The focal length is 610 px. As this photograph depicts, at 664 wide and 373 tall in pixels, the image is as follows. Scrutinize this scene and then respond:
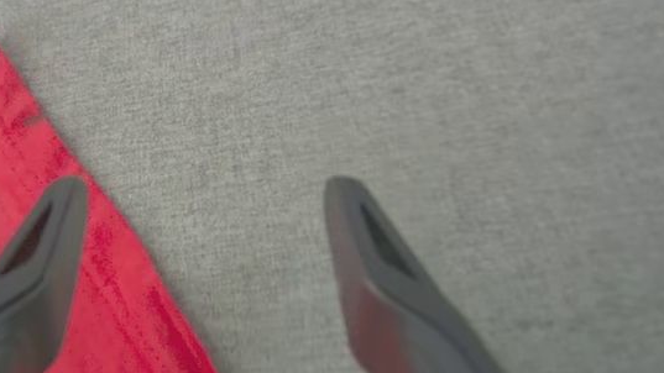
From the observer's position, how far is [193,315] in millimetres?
154

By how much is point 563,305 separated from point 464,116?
0.055 m

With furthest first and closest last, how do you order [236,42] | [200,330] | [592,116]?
[236,42] → [592,116] → [200,330]

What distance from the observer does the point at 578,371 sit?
147mm

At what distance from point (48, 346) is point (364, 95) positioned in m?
0.124

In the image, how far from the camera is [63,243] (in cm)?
8.4

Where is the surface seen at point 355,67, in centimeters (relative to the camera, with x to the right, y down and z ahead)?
(0.7, -3.6, 18.7)

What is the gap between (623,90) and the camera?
7.02 inches

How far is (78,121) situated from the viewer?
7.26 inches

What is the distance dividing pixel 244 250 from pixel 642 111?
0.110m

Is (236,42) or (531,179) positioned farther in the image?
(236,42)

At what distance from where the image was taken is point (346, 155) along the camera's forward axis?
0.567 feet

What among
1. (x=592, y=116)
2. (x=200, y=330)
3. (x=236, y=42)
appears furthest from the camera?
(x=236, y=42)

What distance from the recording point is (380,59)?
0.188 meters

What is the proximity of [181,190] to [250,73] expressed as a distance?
4.5 centimetres

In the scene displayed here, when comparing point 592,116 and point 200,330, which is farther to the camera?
point 592,116

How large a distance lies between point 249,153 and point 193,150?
17 millimetres

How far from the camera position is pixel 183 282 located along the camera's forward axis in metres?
0.158

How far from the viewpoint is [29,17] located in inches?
8.38

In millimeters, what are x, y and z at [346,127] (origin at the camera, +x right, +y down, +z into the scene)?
(4, -17, 177)

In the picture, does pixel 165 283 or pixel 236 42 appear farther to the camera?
pixel 236 42

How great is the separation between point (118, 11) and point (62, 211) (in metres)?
0.143

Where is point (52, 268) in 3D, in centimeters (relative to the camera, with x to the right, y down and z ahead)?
(-3.8, 1.2, 7.9)
